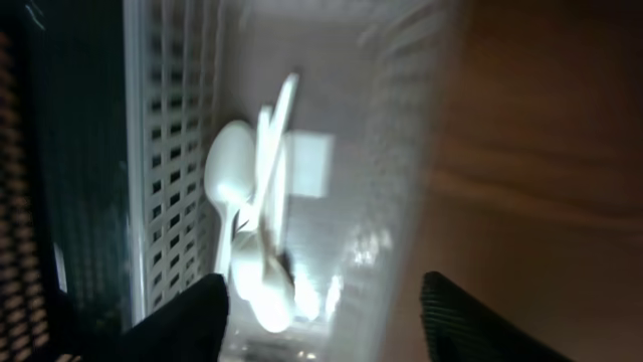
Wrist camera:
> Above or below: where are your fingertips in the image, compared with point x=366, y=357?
above
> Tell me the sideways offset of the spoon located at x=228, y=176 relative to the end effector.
left 6.3 cm
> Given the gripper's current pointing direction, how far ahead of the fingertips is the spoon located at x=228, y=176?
13.5 cm
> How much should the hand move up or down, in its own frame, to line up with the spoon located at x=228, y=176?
down 2.1 cm
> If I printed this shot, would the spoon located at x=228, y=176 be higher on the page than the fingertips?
yes
